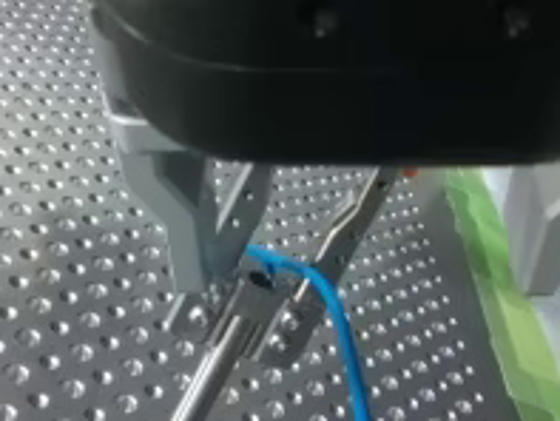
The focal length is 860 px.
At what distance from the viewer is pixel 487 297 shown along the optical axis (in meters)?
0.511

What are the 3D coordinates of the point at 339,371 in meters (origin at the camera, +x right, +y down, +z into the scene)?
(0.027, 0.073, 0.388)

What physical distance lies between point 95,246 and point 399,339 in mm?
156

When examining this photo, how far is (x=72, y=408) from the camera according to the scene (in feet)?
0.997

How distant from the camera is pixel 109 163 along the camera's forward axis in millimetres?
455

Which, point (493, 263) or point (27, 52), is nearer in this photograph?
point (27, 52)

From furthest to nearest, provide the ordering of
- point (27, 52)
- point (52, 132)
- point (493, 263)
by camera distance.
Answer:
point (493, 263), point (27, 52), point (52, 132)

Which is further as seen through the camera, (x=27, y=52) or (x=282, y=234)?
(x=27, y=52)

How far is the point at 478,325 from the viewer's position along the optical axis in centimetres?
47.7

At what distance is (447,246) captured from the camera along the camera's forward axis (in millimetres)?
545

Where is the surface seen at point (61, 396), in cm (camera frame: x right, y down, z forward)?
(-7.7, 6.6, 30.6)

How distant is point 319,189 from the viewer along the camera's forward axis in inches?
21.15

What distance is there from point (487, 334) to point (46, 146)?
0.839 feet

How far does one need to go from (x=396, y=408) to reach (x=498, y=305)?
15.1 cm

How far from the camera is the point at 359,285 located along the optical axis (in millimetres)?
458

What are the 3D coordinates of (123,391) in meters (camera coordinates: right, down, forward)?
(-0.058, 0.067, 0.321)

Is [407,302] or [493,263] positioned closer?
[407,302]

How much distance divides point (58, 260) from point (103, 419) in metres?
0.088

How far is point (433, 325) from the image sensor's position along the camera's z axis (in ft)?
1.509

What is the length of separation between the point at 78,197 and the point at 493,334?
0.773 ft

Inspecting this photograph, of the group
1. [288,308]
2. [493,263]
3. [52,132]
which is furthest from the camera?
[493,263]

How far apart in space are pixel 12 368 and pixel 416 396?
0.598ft

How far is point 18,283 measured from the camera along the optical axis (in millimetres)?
351
